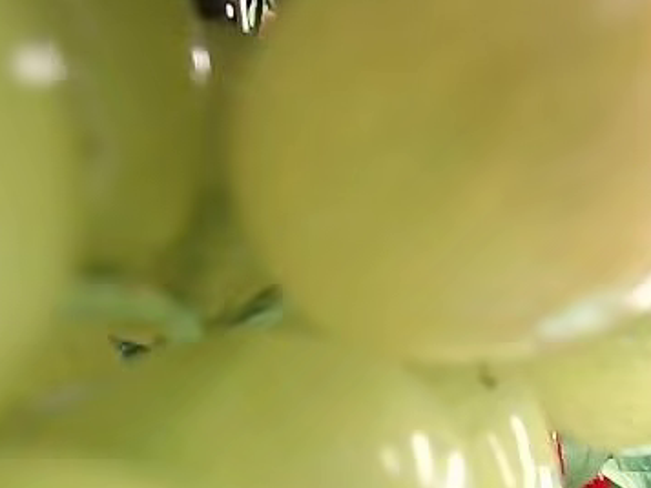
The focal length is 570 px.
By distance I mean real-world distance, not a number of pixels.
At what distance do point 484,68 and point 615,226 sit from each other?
0.018 meters

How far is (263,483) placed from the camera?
0.053 meters

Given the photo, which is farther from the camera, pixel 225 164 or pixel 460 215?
pixel 225 164

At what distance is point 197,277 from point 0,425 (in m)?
0.026

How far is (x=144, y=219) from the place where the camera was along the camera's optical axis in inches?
2.78

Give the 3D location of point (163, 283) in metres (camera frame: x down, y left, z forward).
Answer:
(0.005, 0.020, 0.074)

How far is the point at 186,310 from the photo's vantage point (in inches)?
2.93

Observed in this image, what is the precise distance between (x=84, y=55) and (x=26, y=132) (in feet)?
0.033

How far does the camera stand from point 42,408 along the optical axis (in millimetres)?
64

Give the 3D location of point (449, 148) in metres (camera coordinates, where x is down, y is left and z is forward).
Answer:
(-0.008, -0.011, 0.052)

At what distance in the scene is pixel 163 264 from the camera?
7.4 centimetres

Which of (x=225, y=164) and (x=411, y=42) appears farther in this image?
(x=225, y=164)

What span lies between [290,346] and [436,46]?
31 mm

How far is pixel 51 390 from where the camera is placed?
0.218ft

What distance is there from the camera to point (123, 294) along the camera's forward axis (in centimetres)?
7.2

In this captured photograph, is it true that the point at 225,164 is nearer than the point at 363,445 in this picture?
No

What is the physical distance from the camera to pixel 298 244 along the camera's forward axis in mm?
58

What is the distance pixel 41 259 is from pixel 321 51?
35 mm

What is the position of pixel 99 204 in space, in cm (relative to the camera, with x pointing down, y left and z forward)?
(-0.4, 2.4, 6.7)

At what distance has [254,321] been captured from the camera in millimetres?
67

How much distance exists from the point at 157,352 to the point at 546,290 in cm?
4.4
